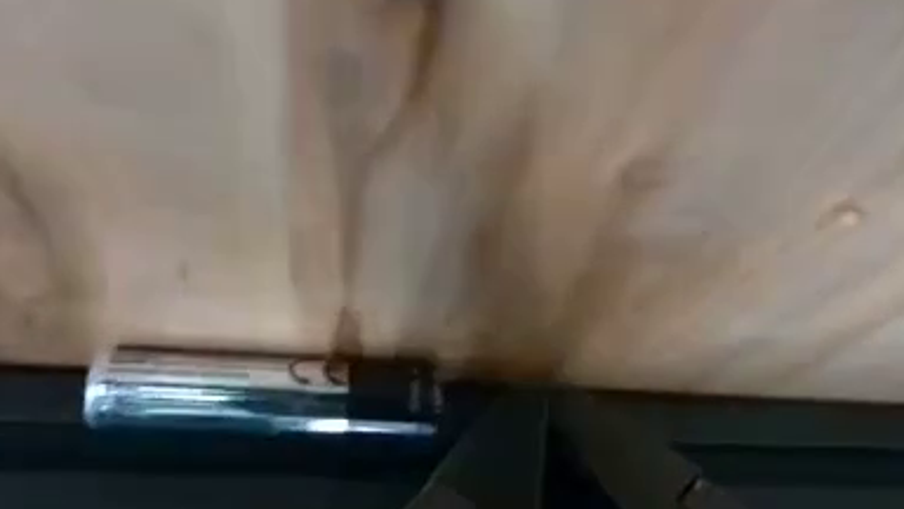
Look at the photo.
The length of the silver-and-black battery at (158, 387) is about 0.043m.
The photo places the silver-and-black battery at (158, 387) at a depth of 0.092m.
